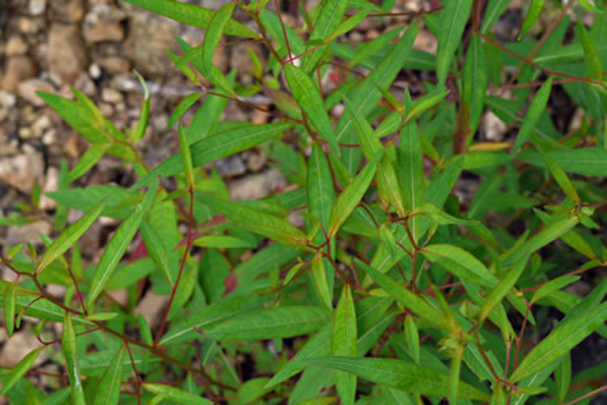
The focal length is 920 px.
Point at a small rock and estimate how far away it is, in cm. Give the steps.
Position in the image: (150, 44)
Edges: (147, 12), (153, 77)
Apparent span = √((153 - 147)² + (77 - 12)²) = 65 px
Real span ≈ 3.3 cm
Distance = focal length · real span / apparent span = 920 · 3.3 / 65 = 46.7 cm
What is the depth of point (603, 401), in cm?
38.0
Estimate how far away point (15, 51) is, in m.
0.48
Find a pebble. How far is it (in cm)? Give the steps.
Position in the image: (66, 52)
Edges: (62, 25), (70, 82)
Apparent span = √((70 - 62)² + (82 - 25)²) = 58 px
Real span ≈ 3.0 cm
Distance = focal length · real span / apparent span = 920 · 3.0 / 58 = 47.6 cm
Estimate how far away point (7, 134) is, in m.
0.48
